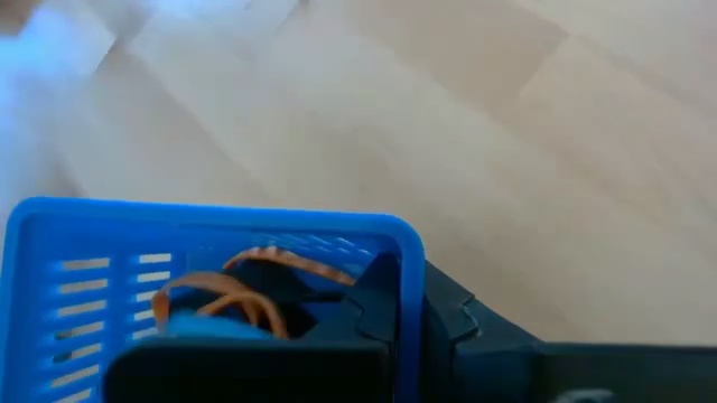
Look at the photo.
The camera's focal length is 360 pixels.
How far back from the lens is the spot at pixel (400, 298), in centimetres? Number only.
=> 8
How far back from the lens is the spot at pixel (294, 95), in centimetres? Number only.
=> 19
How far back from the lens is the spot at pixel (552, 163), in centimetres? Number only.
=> 14
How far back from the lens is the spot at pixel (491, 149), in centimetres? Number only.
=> 15
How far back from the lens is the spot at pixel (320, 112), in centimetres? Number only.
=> 19
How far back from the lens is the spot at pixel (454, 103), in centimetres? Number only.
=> 16
